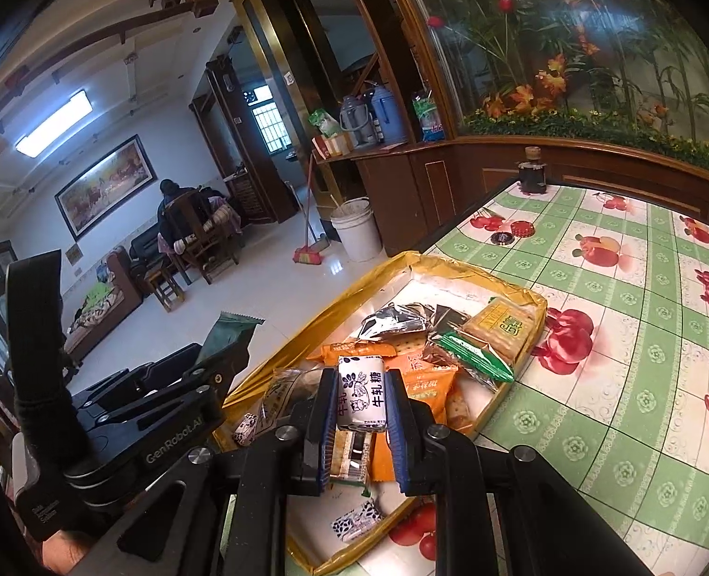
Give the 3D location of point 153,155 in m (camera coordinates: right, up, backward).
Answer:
(-3.321, 2.240, -3.563)

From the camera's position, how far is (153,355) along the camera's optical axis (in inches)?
81.85

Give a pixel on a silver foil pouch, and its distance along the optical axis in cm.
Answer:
(394, 323), 24.5 cm

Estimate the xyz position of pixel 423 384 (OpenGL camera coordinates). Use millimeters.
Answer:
(50, -70, -200)

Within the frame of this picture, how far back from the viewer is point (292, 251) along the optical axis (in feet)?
8.829

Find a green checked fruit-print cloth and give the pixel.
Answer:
(633, 355)

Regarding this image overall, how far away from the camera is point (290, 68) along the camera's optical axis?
1.569m

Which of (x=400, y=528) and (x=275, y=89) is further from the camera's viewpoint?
(x=275, y=89)

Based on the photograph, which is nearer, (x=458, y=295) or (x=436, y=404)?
(x=436, y=404)

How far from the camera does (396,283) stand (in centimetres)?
34.9

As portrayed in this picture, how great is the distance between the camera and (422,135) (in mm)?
1381

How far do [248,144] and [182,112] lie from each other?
79.91 inches

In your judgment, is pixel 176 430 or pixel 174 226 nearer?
pixel 176 430

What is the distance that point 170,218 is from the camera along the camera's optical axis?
2.517 meters

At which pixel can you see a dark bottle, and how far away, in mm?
[532, 170], 457 mm

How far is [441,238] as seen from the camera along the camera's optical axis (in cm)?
43.1

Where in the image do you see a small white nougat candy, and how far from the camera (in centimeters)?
(362, 393), 11.1 centimeters

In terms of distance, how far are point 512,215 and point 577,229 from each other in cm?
12.1

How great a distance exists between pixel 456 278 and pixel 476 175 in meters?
1.206

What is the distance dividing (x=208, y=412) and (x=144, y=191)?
5.163 metres

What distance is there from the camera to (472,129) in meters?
1.167

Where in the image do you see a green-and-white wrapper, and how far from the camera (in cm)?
(478,355), 18.7 cm

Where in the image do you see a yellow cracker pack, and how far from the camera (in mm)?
(506, 327), 207 mm
